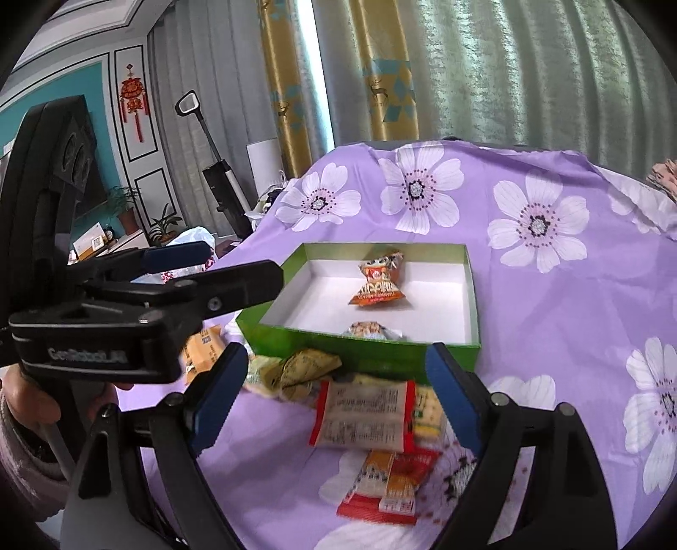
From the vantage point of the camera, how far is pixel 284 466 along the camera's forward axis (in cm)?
19.3

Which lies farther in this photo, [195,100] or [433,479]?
[195,100]

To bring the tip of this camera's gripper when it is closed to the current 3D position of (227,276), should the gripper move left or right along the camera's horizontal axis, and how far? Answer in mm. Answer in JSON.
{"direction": "left", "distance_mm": 43}

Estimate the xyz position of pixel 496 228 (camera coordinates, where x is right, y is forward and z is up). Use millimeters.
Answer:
(330, 473, 102)

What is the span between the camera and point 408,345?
8.69 inches

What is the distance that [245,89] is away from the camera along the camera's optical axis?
1.13m

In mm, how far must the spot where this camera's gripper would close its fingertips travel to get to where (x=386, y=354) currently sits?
122

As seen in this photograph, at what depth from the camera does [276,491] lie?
6.63 inches

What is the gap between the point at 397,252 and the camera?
39.2 cm

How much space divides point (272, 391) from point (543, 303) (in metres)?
0.39

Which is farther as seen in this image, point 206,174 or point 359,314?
point 206,174

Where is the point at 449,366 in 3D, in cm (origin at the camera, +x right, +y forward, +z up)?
(4.3, 9.2, -3.6)

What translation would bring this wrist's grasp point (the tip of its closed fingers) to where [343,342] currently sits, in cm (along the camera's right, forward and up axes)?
(0.2, 11.7, -2.7)

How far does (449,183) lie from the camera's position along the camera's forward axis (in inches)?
20.66

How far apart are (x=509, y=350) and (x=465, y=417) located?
0.822ft

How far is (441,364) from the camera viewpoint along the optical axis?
0.319ft

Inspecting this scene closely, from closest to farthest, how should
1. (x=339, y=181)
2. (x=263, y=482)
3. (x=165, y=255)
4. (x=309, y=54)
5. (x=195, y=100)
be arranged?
(x=165, y=255)
(x=263, y=482)
(x=339, y=181)
(x=309, y=54)
(x=195, y=100)

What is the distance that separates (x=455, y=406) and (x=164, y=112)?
2608mm

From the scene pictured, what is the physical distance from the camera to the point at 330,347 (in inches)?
10.12

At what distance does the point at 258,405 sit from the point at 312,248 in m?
0.27

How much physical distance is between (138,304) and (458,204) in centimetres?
59.1

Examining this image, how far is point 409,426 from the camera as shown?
0.19 metres

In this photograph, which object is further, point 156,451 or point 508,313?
point 508,313

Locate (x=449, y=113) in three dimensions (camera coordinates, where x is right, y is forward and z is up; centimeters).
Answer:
(40.9, 76.4, 60.5)

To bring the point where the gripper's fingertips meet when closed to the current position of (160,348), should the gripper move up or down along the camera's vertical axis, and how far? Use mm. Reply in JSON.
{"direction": "up", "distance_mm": 19}

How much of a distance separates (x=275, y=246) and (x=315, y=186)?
0.837ft

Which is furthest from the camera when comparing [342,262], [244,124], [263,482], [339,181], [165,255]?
[244,124]
